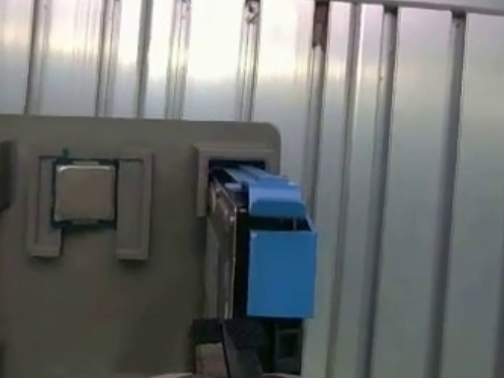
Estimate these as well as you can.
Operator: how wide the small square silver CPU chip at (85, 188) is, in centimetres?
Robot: 3.1 cm
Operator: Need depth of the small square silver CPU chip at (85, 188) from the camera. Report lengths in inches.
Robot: 12.7 in
